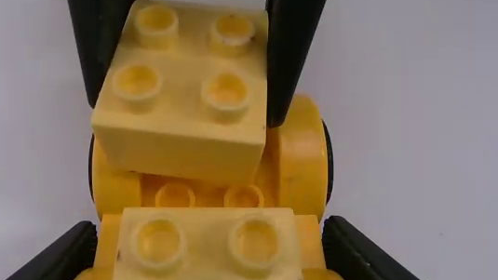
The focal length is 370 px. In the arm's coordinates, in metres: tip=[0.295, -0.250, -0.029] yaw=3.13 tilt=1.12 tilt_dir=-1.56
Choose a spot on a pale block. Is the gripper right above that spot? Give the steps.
Pale block: pixel (181, 105)
Where the gripper would land: (210, 240)
Gap right in the image ≈ -0.004 m
Gap up in the image ≈ 0.012 m
Image right, in the arm's axes = (cos(yaw), sin(yaw)) = (cos(3.13), sin(3.13)) = (-1.000, 0.012)
Image up, in the arm's axes = (-sin(yaw), cos(yaw)) = (-0.012, -1.000)
Move = gap right · image right + gap up · image up = -0.004 · (-1.000, 0.012) + 0.012 · (-0.012, -1.000) = (0.004, -0.012) m
New position = tip + move = (0.295, -0.250) + (0.004, -0.012) = (0.299, -0.262) m
Length of the move = √(0.004² + (-0.012)²) = 0.013 m
Lined up (within 0.02 m)? 0.013 < 0.02, so yes
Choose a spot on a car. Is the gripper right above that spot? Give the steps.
Car: pixel (303, 152)
Where the gripper would land: (210, 240)
Gap right in the image ≈ 0.022 m
Gap up in the image ≈ 0.013 m
Image right, in the arm's axes = (cos(yaw), sin(yaw)) = (cos(3.13), sin(3.13)) = (-1.000, 0.012)
Image up, in the arm's axes = (-sin(yaw), cos(yaw)) = (-0.012, -1.000)
Move = gap right · image right + gap up · image up = 0.022 · (-1.000, 0.012) + 0.013 · (-0.012, -1.000) = (-0.022, -0.013) m
New position = tip + move = (0.295, -0.250) + (-0.022, -0.013) = (0.273, -0.263) m
Length of the move = √((-0.022)² + (-0.013)²) = 0.026 m
Lined up (within 0.02 m)? 0.026 ≥ 0.02, so no
